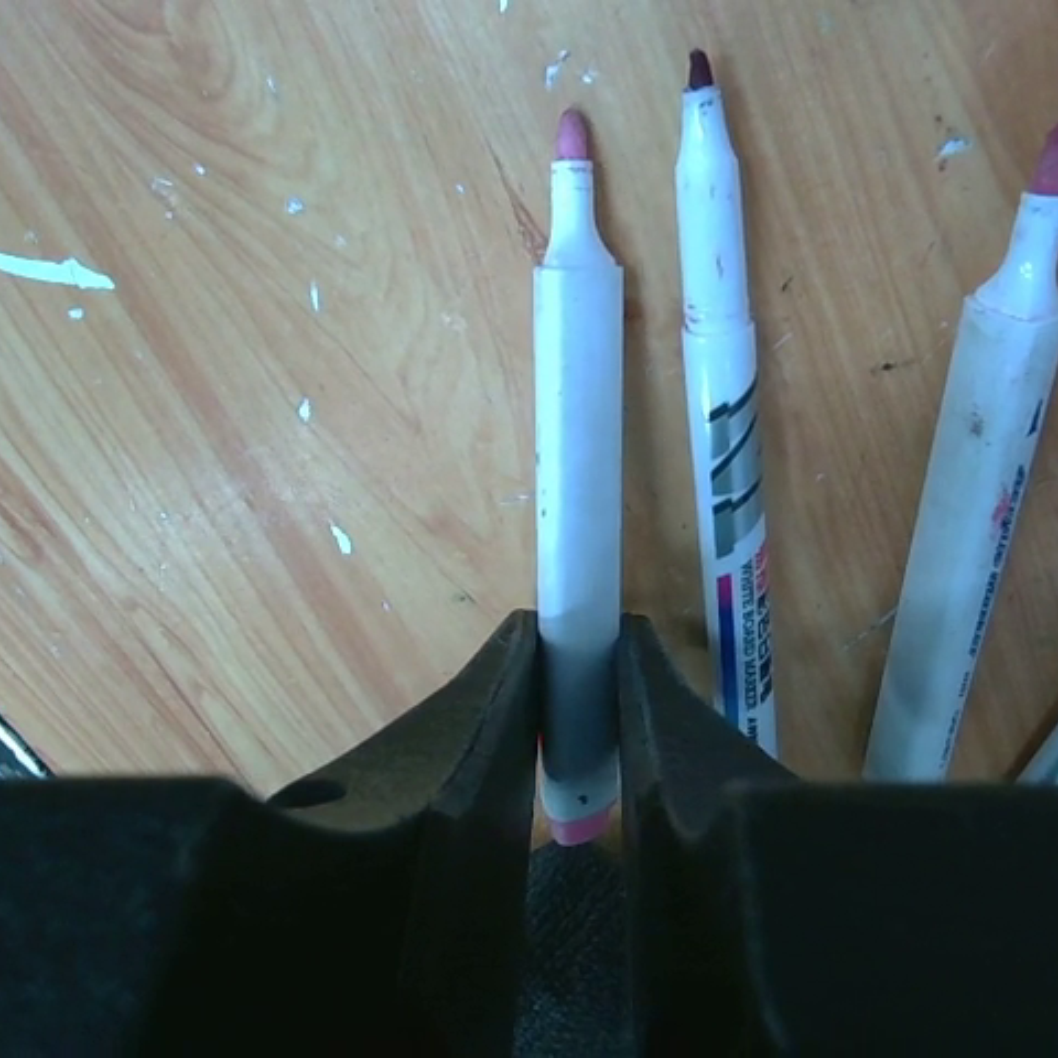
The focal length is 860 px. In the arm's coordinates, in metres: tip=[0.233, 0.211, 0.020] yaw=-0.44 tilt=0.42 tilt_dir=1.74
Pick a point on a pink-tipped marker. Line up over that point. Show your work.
Pink-tipped marker: pixel (1056, 166)
Going straight down, the gripper lands at: (580, 636)
Error right in the image: about 0.058 m
Error up in the image: about 0.078 m
Image right, in the arm's axes = (cos(yaw), sin(yaw)) = (cos(-0.44), sin(-0.44)) = (0.905, -0.426)
Image up, in the arm's axes = (-sin(yaw), cos(yaw)) = (0.426, 0.905)
Move = error right * image right + error up * image up = 0.058 * (0.905, -0.426) + 0.078 * (0.426, 0.905) = (0.086, 0.046) m
Target = tip + move = (0.233, 0.211) + (0.086, 0.046) = (0.319, 0.257) m
Length of the move = sqrt(0.086^2 + 0.046^2) = 0.098 m
Already lined up (within 0.02 m)? 0.098 >= 0.02, so no
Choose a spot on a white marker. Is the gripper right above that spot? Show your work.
White marker: pixel (576, 276)
Going straight down, the gripper lands at: (580, 636)
Error right in the image: about 0.001 m
Error up in the image: about 0.063 m
Image right, in the arm's axes = (cos(yaw), sin(yaw)) = (cos(-0.44), sin(-0.44)) = (0.905, -0.426)
Image up, in the arm's axes = (-sin(yaw), cos(yaw)) = (0.426, 0.905)
Move = error right * image right + error up * image up = 0.001 * (0.905, -0.426) + 0.063 * (0.426, 0.905) = (0.028, 0.057) m
Target = tip + move = (0.233, 0.211) + (0.028, 0.057) = (0.261, 0.268) m
Length of the move = sqrt(0.028^2 + 0.057^2) = 0.064 m
Lined up (within 0.02 m)? 0.064 >= 0.02, so no
